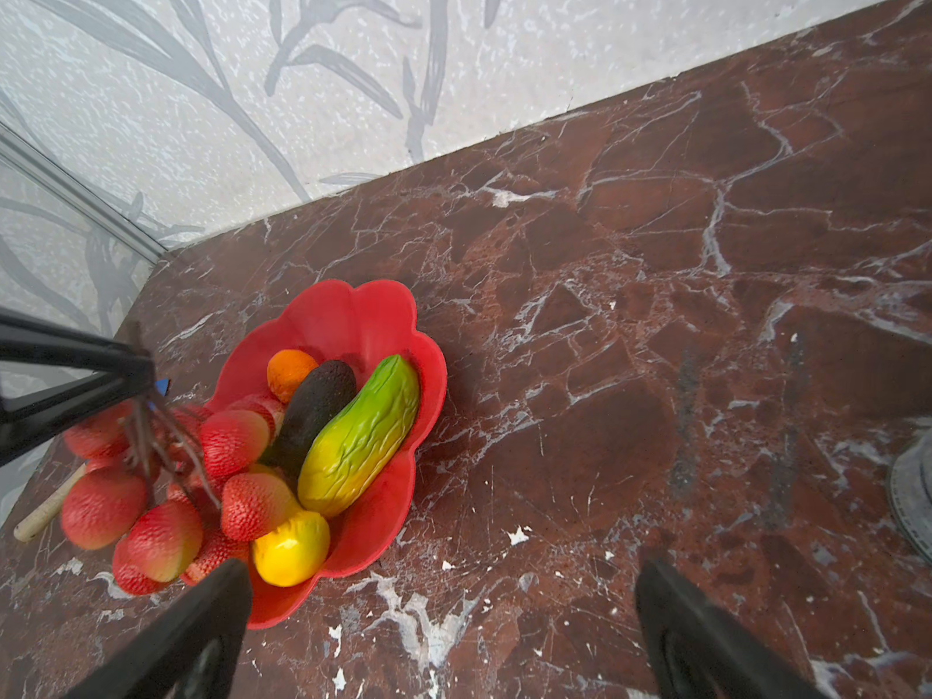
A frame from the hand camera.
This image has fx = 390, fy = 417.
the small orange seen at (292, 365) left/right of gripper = Left
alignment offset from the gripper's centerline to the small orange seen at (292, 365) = Left 127 mm; down 81 mm
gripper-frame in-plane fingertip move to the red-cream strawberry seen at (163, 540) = Left 149 mm; down 97 mm
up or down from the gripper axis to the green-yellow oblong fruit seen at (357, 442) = Down
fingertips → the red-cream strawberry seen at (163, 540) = 199 mm
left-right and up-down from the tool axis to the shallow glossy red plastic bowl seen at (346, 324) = Left 82 mm; down 57 mm
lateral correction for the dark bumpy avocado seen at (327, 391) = Left
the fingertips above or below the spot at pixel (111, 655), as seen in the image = Above
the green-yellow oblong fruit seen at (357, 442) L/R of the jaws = Left
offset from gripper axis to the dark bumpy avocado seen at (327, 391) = Left 86 mm; down 81 mm
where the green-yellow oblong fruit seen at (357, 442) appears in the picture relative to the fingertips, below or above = Above
